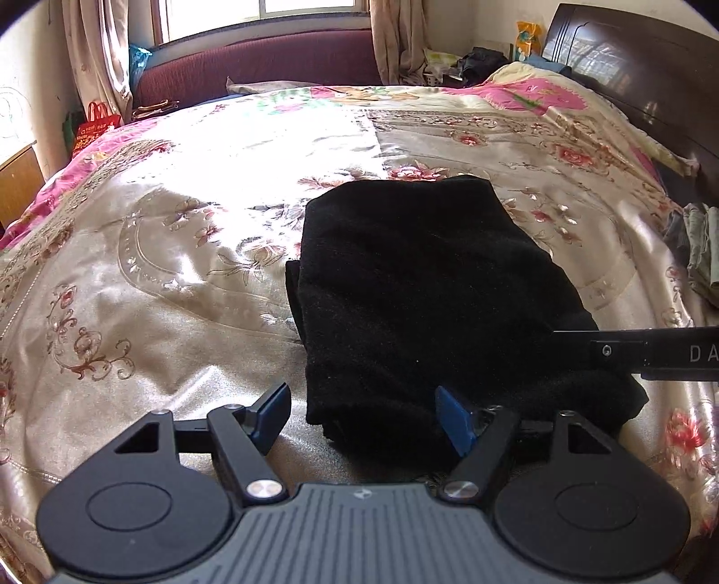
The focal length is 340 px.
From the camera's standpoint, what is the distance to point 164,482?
5.6 centimetres

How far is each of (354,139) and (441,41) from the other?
6.229 ft

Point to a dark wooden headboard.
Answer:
(629, 68)

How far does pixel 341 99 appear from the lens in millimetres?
837

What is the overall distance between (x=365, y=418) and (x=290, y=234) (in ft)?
0.756

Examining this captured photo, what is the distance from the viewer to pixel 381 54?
5.237 feet

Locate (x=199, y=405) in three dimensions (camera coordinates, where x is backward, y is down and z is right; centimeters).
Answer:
(-19.8, 6.2, -10.8)

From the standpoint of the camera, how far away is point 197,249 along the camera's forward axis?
0.310 metres

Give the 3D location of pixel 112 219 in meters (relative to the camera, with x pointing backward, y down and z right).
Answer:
(-0.361, -0.130, -0.351)

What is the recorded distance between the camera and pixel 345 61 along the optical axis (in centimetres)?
161.6

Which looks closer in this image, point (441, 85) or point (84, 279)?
point (84, 279)

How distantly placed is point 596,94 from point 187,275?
1.261 m

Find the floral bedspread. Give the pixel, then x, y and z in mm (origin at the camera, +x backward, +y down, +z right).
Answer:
[180, 270], at (-290, -41, -176)

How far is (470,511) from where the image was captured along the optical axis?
0.176ft

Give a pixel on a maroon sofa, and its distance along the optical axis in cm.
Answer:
[270, 68], 155.4 cm

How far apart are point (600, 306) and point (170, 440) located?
1.129 ft

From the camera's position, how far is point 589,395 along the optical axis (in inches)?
6.28

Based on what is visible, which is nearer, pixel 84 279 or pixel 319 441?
pixel 319 441

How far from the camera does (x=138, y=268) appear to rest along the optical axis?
29.7 cm

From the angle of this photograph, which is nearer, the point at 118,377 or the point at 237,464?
the point at 237,464
